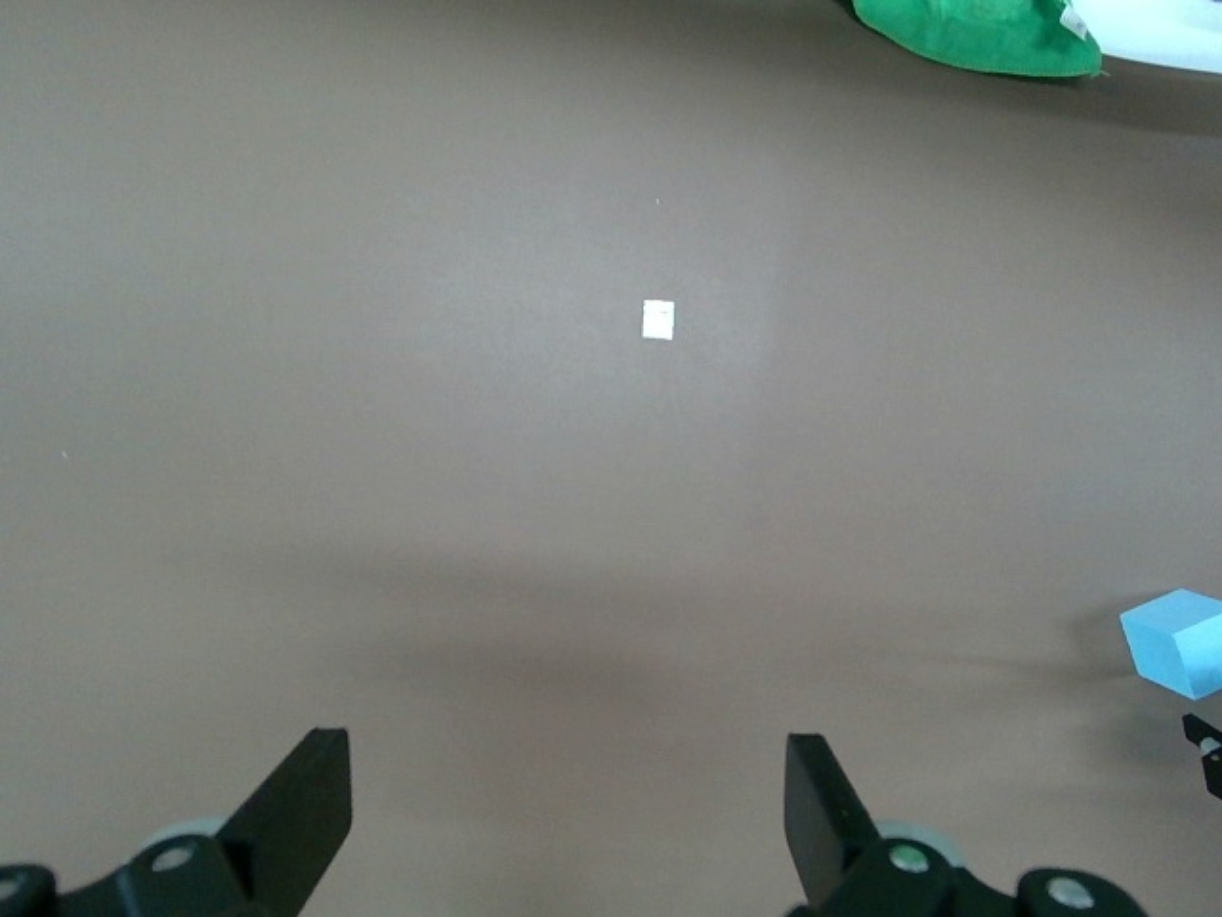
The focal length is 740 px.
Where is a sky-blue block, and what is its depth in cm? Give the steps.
Position in the image: (1173, 631)
Edges: (1171, 593), (1171, 688)
Size in pixels = 688 - 593 = 95 px
Actual size: about 8.2 cm
Depth = focal length * actual size / size in pixels = 740 * 8.2 / 95 = 63.9 cm
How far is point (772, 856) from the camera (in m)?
0.643
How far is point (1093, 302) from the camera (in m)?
0.616
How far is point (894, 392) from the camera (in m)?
0.612
